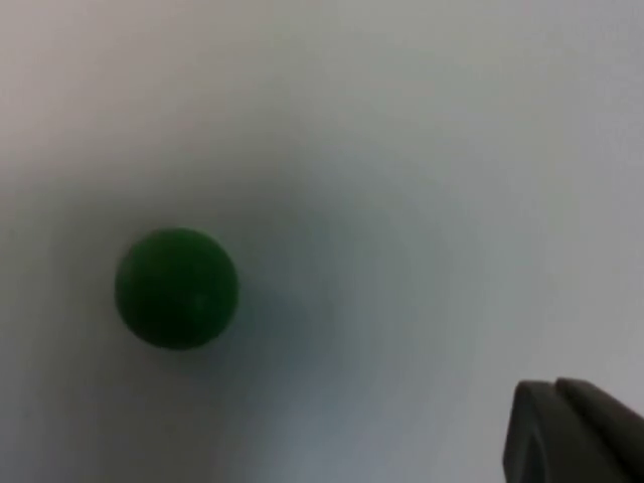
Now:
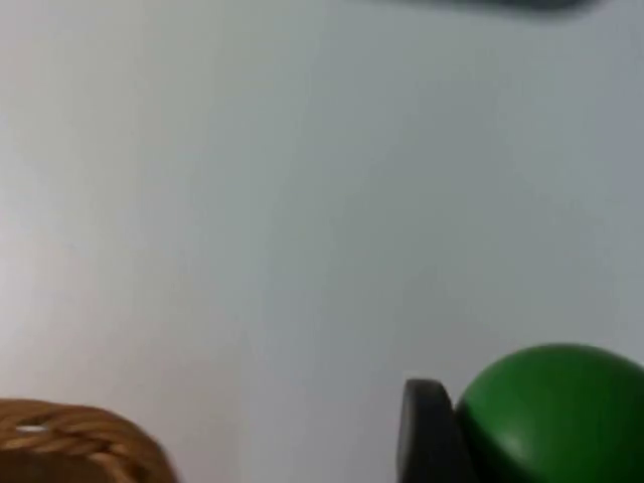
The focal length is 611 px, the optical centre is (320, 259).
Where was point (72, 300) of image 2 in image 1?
out of view
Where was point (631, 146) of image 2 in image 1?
out of view
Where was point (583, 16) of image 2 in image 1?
out of view
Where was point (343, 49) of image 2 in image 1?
out of view
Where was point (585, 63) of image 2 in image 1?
out of view
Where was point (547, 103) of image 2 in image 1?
out of view
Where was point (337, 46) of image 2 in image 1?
out of view
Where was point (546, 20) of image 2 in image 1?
out of view
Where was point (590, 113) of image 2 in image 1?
out of view
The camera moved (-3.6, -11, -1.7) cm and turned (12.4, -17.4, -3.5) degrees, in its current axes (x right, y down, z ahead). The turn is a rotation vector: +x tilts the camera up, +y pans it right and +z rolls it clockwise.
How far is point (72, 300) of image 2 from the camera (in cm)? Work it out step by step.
Same point in image 1: out of view, so can't triangulate
Estimated depth ≈ 34.7 cm
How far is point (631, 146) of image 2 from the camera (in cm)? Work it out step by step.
Same point in image 1: out of view, so can't triangulate
Estimated depth ≈ 31.4 cm
